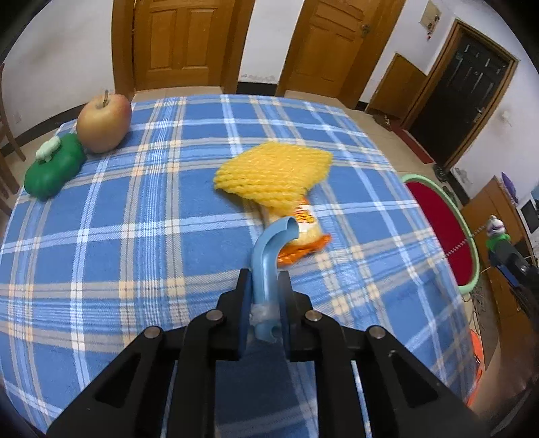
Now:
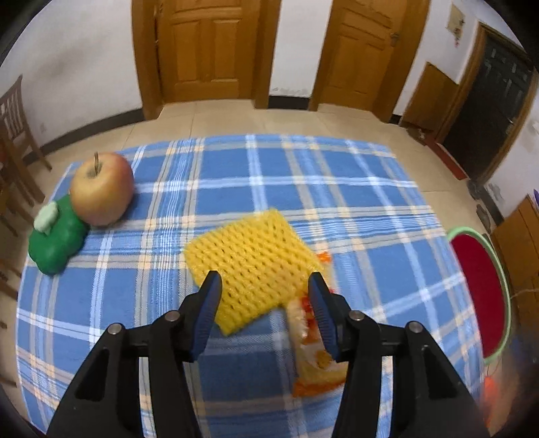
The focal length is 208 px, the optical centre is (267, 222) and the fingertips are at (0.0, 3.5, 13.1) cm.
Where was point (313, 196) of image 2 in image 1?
[274, 131]
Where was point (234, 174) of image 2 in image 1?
[211, 117]
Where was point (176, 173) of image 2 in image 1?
[164, 117]
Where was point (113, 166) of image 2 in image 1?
[118, 100]
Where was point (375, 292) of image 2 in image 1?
[331, 194]
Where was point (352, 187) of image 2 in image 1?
[307, 129]
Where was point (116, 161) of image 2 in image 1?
[121, 97]
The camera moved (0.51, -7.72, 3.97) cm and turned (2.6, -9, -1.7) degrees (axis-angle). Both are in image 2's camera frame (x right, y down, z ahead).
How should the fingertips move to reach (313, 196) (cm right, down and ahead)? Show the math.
Same point in image 1: (274, 131)
Lens distortion: too large to triangulate
Estimated depth ≈ 20.7 cm
Right of the camera = (x − centre x) × depth / focal length = (313 − 267) × 20.7 / 208 = 4.6 cm
Down from the camera = (y − centre y) × depth / focal length = (196 − 222) × 20.7 / 208 = -2.6 cm
From the fingertips = (right, down, depth) − fingertips = (4.6, -2.6, 20.7) − (0.0, 3.5, 13.1) = (4.6, -6.1, 7.6) cm
Between the fingers? no
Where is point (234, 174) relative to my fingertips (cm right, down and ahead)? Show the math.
Same point in image 1: (211, 117)
Lens distortion: too large to triangulate
Estimated depth ≈ 21.4 cm
Right of the camera ≈ -3.4 cm
Down from the camera ≈ -5.1 cm
From the fingertips = (right, down, depth) − fingertips = (-3.4, -5.1, 21.4) − (0.0, 3.5, 13.1) = (-3.4, -8.6, 8.3) cm
Between the fingers? no
